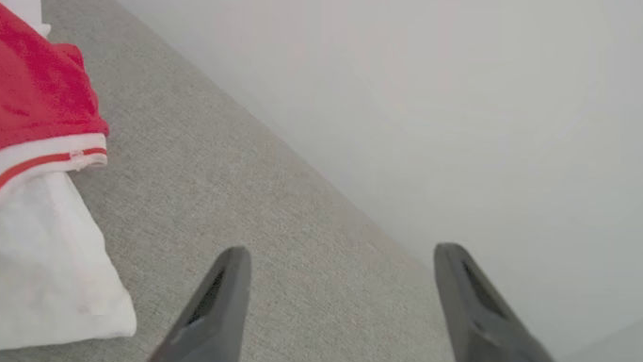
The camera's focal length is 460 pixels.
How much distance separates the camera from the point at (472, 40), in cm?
53.1

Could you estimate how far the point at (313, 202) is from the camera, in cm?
40.3

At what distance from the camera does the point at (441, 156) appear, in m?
0.612

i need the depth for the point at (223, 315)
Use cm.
8.8

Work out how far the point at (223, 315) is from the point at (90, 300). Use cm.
14.7

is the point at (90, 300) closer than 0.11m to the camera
No

